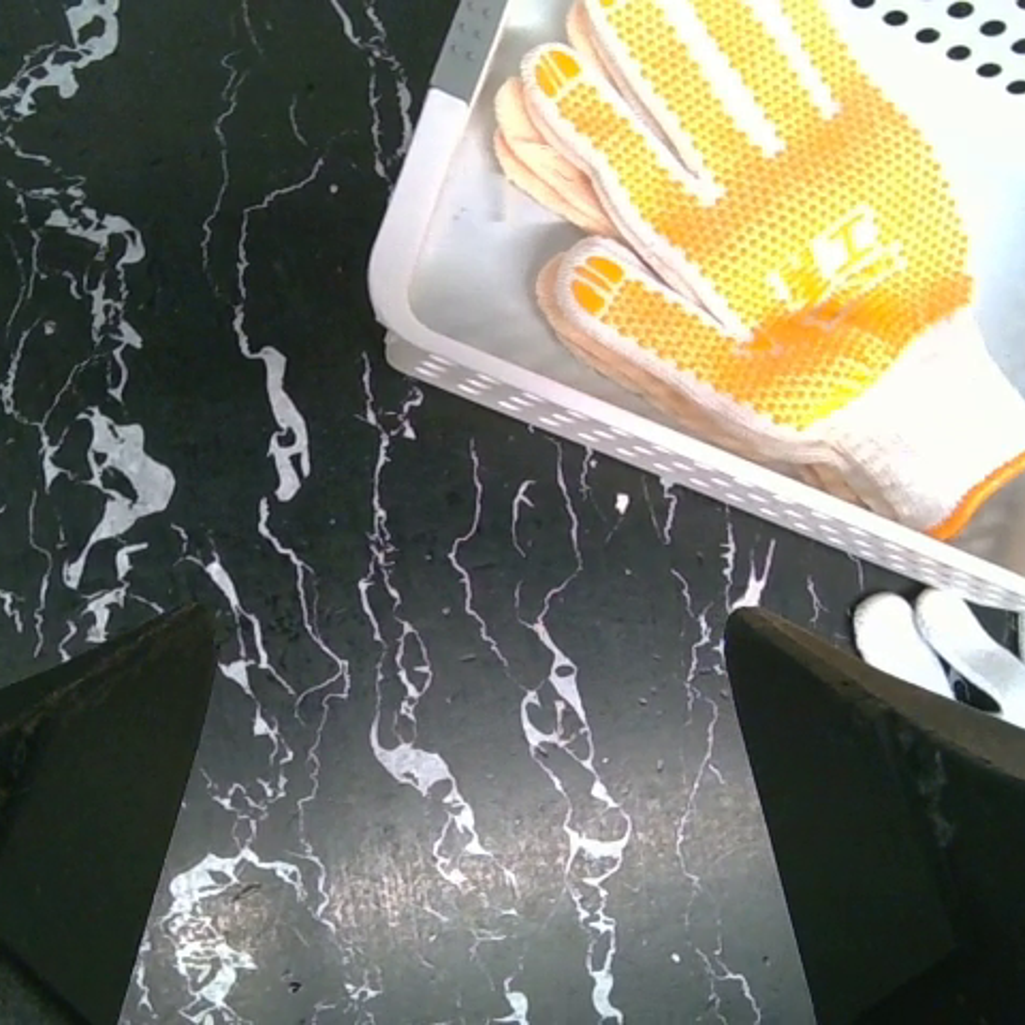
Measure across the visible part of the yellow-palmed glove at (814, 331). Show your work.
Real span ≈ 20.9 cm
Opposite edges: (591, 46), (964, 522)
Apparent span = √((964 − 591)² + (522 − 46)²) = 605 px
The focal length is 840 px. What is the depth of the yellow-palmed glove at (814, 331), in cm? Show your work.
Distance from the camera = focal length × real span ÷ apparent span = 840 × 20.9 ÷ 605 = 29.0 cm
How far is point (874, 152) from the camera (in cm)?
29.2
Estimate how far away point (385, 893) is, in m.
0.296
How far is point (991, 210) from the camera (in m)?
0.346
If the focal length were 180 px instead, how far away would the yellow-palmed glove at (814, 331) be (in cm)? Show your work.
Distance from the camera = focal length × real span ÷ apparent span = 180 × 20.9 ÷ 605 = 6.2 cm
